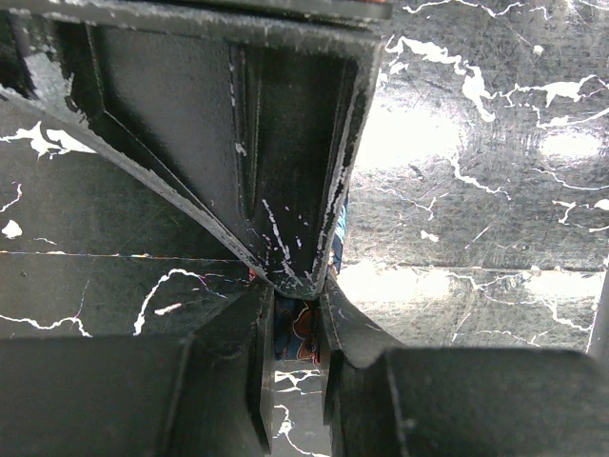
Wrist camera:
**Question:** please estimate depth for the point at column 100, row 129
**Answer:** Depth: 76 mm.

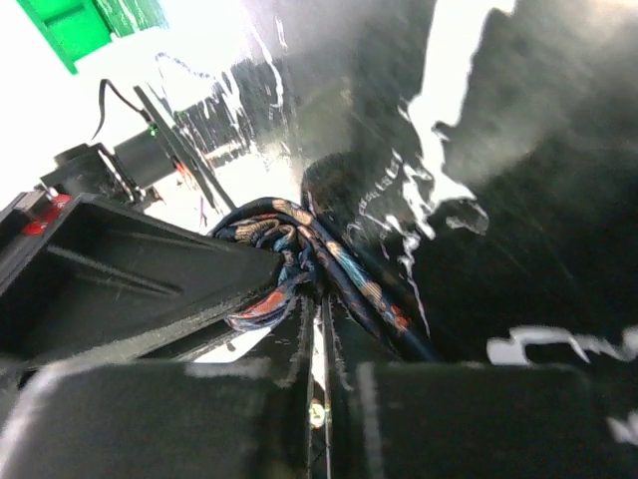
**Question:** please estimate depth for the point at column 478, row 434
**Answer:** Depth: 32 mm.

